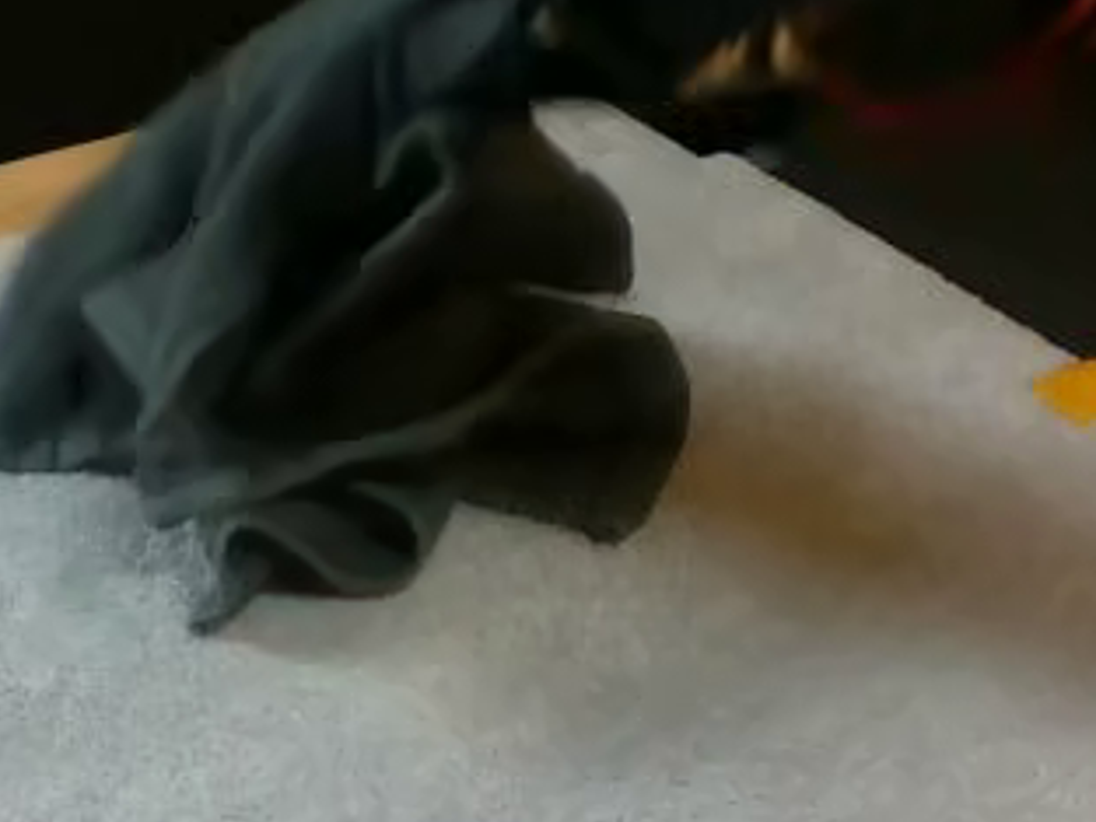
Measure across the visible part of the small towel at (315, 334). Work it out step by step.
Physical span ≈ 19.4 cm
Endpoints: (30, 470), (608, 195)
Span in the image = √((608 − 30)² + (470 − 195)²) = 640 px
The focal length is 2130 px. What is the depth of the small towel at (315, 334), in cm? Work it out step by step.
Depth = focal length × physical span ÷ span in the image = 2130 × 19.4 ÷ 640 = 64.6 cm
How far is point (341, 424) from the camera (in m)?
0.615
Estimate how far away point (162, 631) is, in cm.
59.8
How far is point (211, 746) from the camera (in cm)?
56.6
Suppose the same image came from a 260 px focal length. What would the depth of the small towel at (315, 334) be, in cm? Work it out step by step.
Depth = focal length × physical span ÷ span in the image = 260 × 19.4 ÷ 640 = 7.9 cm
